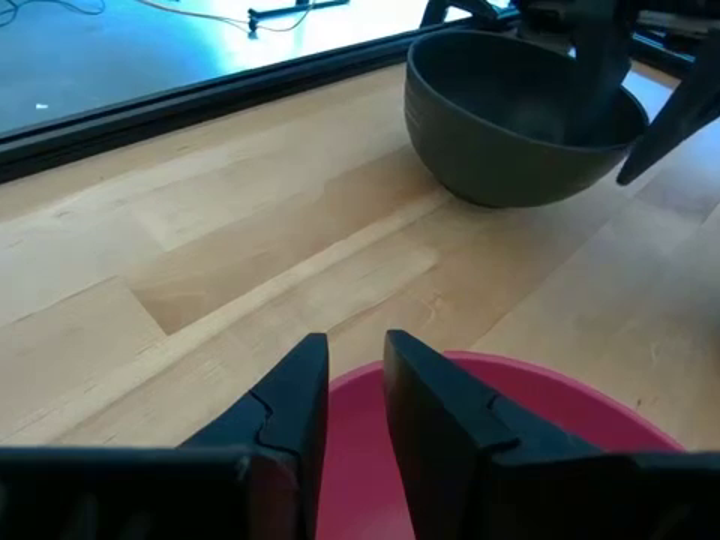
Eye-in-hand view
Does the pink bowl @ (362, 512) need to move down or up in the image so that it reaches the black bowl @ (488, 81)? Up
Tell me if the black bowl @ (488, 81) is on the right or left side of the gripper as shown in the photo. Right
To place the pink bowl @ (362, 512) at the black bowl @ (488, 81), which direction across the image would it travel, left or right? Right
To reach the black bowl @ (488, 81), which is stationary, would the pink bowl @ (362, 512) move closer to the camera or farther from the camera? Farther
